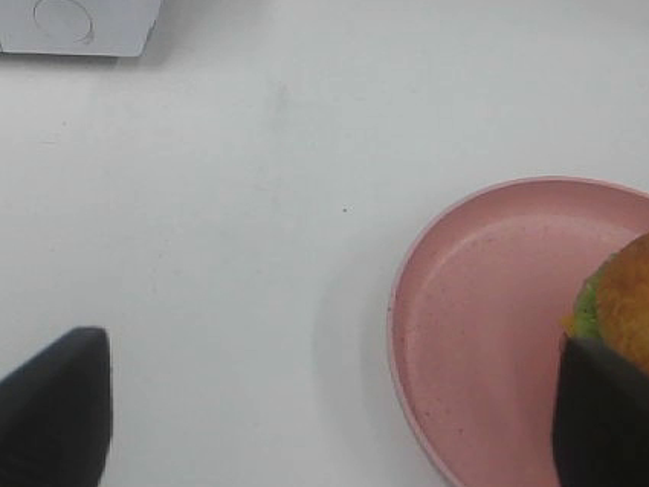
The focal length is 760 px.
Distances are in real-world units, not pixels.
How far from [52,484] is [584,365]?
0.07m

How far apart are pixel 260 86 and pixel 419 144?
0.12 metres

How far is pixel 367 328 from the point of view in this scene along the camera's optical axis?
407 millimetres

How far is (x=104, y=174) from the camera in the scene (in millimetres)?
467

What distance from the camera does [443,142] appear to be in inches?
19.28

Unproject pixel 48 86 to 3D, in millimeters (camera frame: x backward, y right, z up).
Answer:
(-512, -185, 105)

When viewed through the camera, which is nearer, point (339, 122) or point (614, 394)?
point (614, 394)

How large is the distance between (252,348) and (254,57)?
231 mm

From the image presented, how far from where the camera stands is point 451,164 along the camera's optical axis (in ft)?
1.57

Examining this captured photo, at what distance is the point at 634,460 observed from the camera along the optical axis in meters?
0.10

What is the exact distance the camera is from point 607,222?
43.6cm

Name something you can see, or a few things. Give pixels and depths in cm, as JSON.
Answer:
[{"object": "pink plate", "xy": [487, 309], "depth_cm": 40.8}]

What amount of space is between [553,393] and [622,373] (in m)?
0.29

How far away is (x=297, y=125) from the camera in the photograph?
0.49 m

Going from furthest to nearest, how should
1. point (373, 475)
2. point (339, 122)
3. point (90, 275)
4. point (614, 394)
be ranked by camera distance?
point (339, 122) > point (90, 275) > point (373, 475) > point (614, 394)

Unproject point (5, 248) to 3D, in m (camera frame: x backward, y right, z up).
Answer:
(-0.433, -0.177, -0.002)

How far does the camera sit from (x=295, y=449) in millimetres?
367

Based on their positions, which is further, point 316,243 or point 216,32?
point 216,32
